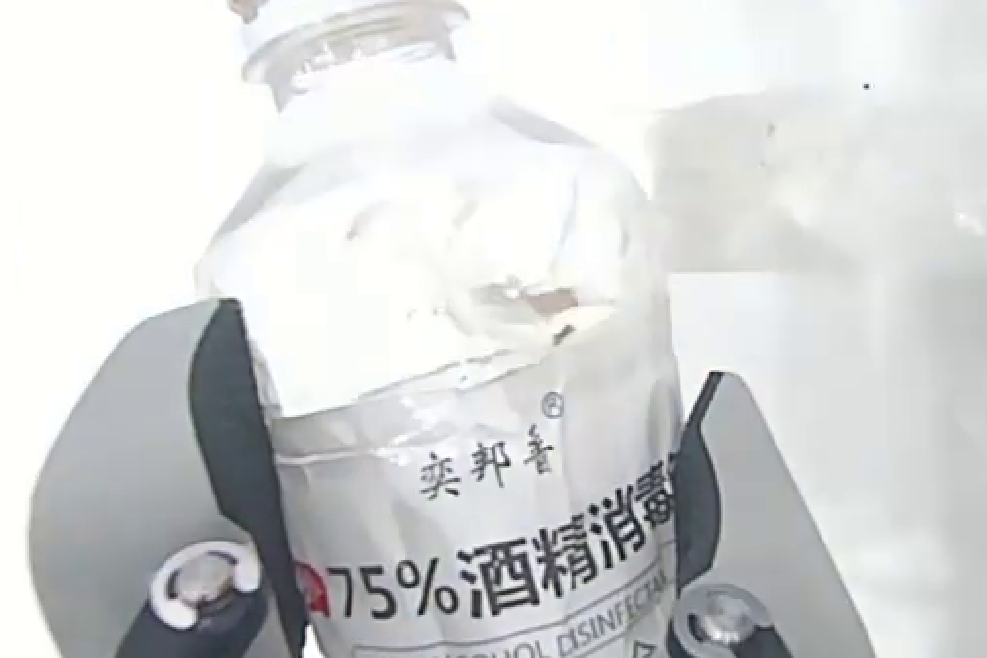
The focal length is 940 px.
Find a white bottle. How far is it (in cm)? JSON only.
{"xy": [441, 269], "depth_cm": 10.9}
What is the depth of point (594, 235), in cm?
11.5
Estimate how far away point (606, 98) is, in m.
0.258
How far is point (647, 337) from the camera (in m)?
0.120
